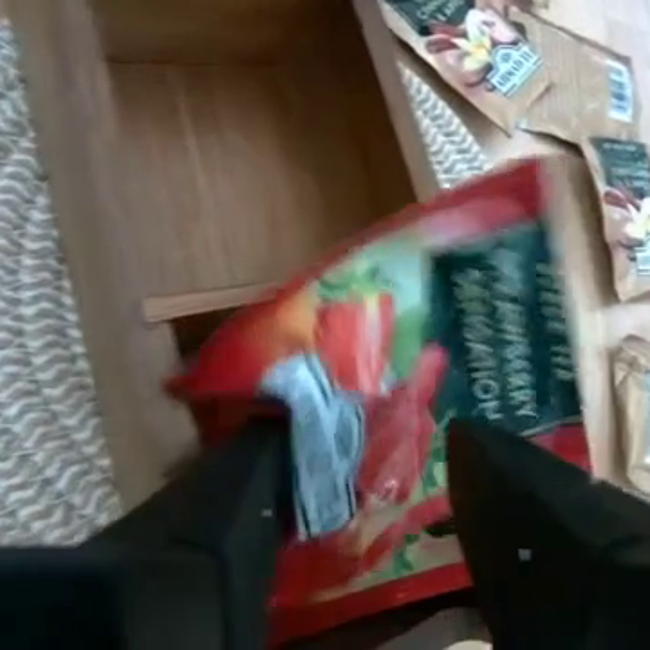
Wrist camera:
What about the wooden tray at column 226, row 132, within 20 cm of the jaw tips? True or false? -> true
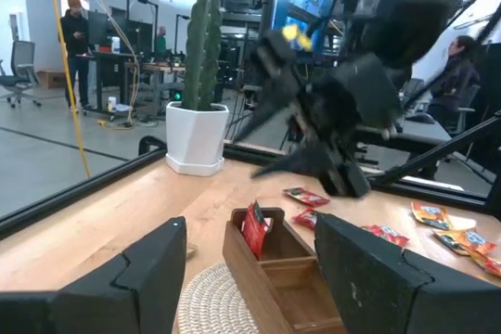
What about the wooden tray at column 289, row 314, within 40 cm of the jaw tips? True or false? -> true
